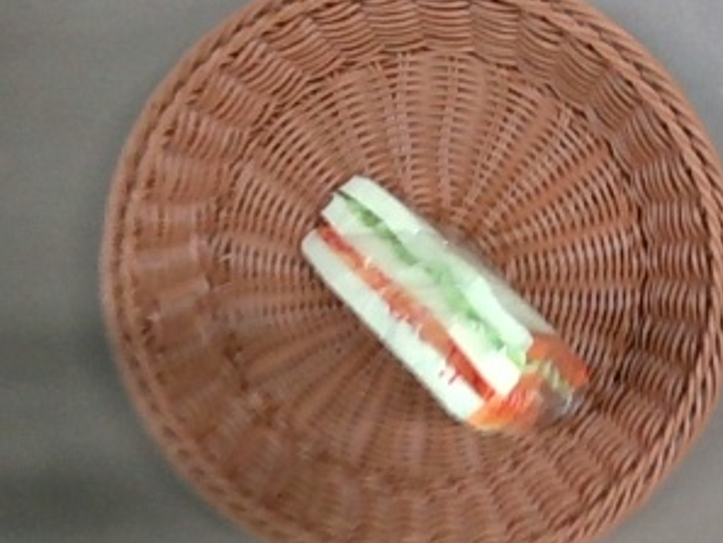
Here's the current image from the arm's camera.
The triangular wedge sandwich seen at column 449, row 305 or the round reddish-brown wicker basket seen at column 208, row 142, which one is longer in real life?
the round reddish-brown wicker basket
In the image, should the triangular wedge sandwich seen at column 449, row 305 move up or down to reach the round reddish-brown wicker basket seen at column 208, row 142?
up
Which way along the image's horizontal axis does the round reddish-brown wicker basket seen at column 208, row 142 need to go to meet the triangular wedge sandwich seen at column 449, row 305? Reply with left or right.
right
